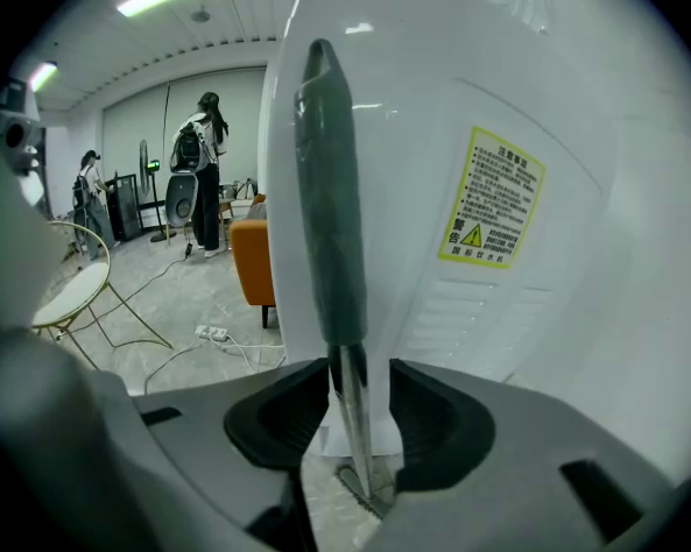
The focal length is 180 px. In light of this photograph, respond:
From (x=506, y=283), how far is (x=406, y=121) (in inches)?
4.73

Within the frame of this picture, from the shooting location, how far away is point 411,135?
67mm

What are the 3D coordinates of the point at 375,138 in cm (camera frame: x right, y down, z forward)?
(1.3, -6.4, 6.9)

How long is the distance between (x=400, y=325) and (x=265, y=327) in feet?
3.068

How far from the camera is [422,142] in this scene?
0.068 meters

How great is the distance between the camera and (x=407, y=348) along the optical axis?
0.126 metres

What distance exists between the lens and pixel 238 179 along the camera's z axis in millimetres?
2446

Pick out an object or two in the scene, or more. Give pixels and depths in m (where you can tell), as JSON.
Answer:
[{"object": "broom", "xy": [332, 203], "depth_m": 0.064}, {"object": "white water dispenser", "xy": [485, 214]}]

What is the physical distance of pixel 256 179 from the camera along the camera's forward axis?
8.249 feet

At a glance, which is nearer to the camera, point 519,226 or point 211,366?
point 519,226

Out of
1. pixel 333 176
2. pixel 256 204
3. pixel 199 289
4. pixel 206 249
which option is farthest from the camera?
pixel 256 204

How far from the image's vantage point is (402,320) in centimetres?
11.2

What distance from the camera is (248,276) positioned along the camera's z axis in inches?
28.53

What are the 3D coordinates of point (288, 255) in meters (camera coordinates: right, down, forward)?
(-0.031, -0.011, 0.094)

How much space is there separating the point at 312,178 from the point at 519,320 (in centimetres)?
19.6

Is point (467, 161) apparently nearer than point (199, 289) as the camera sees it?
Yes

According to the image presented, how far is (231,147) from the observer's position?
7.080ft

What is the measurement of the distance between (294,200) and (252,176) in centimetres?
323.5
